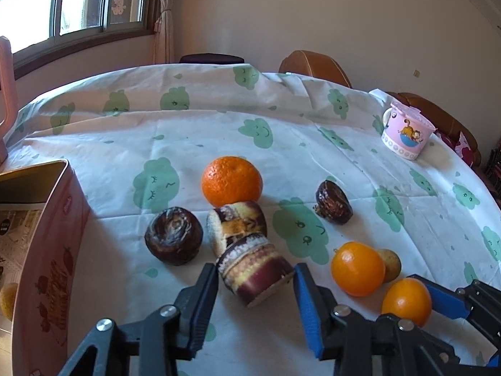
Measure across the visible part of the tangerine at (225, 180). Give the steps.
Physical span ≈ 4.5 cm
Opposite edges: (201, 185), (260, 175)
Apparent span = sqrt((260 - 201)^2 + (185 - 175)^2) = 60 px
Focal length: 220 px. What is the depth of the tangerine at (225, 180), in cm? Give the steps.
Depth = focal length * physical span / apparent span = 220 * 4.5 / 60 = 16.5 cm
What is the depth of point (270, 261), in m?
0.105
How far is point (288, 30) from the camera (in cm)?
167.4
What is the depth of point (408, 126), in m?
0.298
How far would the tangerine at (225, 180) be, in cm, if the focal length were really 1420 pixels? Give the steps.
Depth = focal length * physical span / apparent span = 1420 * 4.5 / 60 = 106.5 cm
